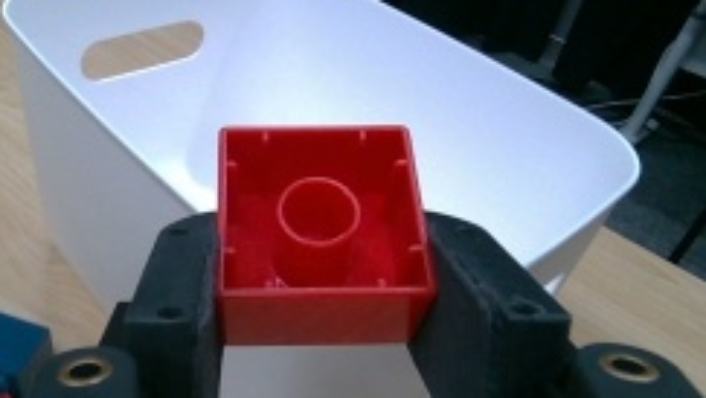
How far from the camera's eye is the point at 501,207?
33.2cm

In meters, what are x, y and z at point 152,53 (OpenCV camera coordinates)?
(-0.183, -0.133, 0.561)

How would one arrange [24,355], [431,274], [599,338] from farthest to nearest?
[599,338] → [24,355] → [431,274]

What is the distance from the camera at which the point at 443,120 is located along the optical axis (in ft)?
1.118

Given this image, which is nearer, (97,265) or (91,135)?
(91,135)

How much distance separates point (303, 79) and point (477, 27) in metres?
1.906

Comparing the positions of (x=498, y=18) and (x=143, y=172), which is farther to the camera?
(x=498, y=18)

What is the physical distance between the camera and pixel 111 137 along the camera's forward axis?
8.44 inches

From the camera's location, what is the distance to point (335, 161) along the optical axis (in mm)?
106

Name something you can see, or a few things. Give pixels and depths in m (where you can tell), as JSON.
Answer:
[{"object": "white bin", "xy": [463, 132], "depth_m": 0.334}, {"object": "red brick", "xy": [318, 230]}]

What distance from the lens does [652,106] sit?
1853mm

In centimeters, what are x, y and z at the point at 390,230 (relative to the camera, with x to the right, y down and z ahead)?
(0.6, 0.5, 10.7)

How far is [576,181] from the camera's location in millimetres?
296

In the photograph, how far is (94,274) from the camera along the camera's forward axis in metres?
0.305

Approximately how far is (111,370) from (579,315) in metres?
0.387

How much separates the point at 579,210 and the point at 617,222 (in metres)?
1.437

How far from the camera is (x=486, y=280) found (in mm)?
81

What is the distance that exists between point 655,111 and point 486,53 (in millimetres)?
548
